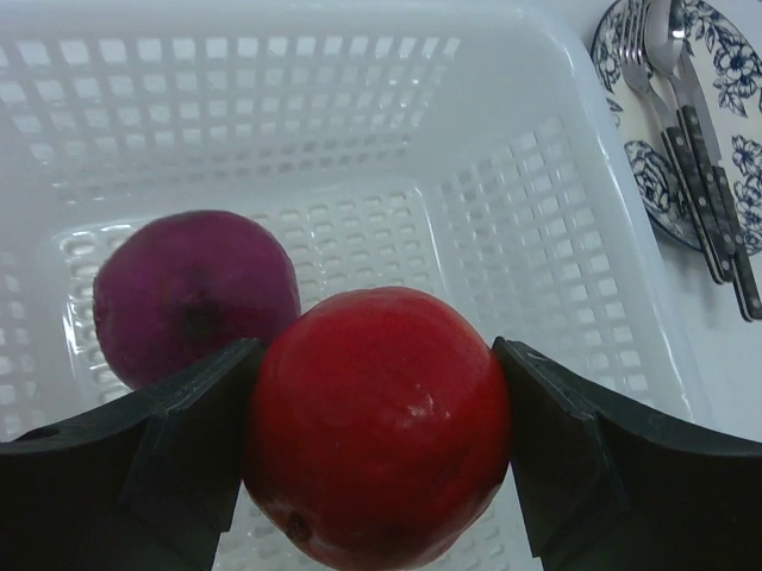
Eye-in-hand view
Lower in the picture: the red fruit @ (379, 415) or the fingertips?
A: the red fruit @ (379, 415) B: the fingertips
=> A: the red fruit @ (379, 415)
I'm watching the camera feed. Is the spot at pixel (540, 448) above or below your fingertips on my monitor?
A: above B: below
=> B: below
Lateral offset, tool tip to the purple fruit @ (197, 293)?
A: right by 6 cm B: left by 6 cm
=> B: left by 6 cm
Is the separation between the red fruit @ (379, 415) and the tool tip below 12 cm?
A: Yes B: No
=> A: Yes
